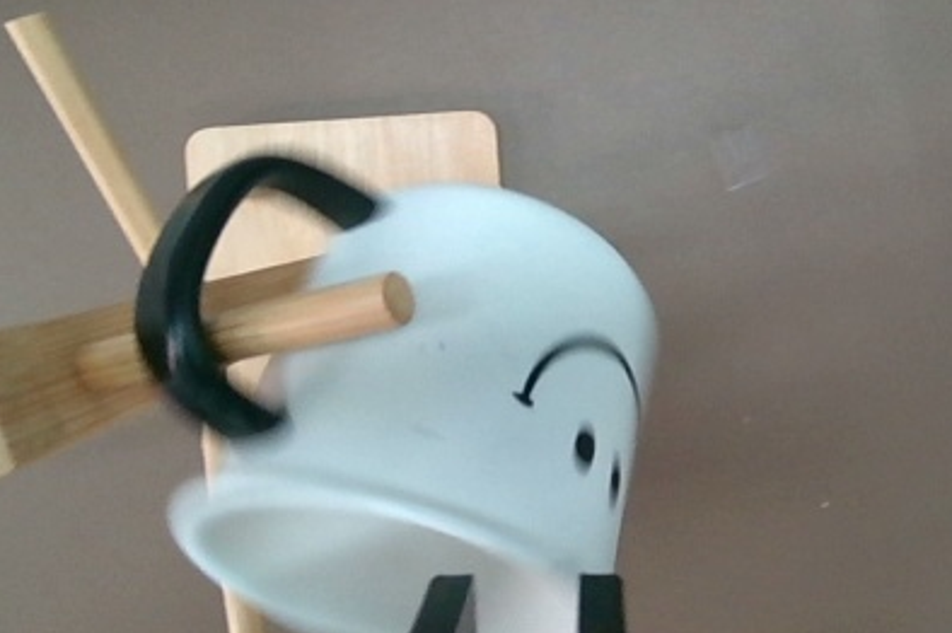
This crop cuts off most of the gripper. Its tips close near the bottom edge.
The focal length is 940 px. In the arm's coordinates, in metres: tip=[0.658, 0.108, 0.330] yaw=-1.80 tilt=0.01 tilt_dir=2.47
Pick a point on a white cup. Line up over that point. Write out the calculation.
White cup: at (462, 440)
Where the gripper would land: (533, 578)
Offset right in the picture ≈ -0.013 m
Offset up in the picture ≈ 0.027 m
Picture right, in the arm's axes = (cos(yaw), sin(yaw)) = (cos(-1.80), sin(-1.80)) = (-0.227, -0.974)
Picture up, in the arm's axes = (-sin(yaw), cos(yaw)) = (0.974, -0.227)
Move = offset right · picture right + offset up · picture up = -0.013 · (-0.227, -0.974) + 0.027 · (0.974, -0.227) = (0.029, 0.007) m
Goal = tip + move = (0.658, 0.108) + (0.029, 0.007) = (0.687, 0.115) m
Distance to move = √(0.029² + 0.007²) = 0.030 m
Already lined up (within 0.02 m)? 0.030 ≥ 0.02, so no
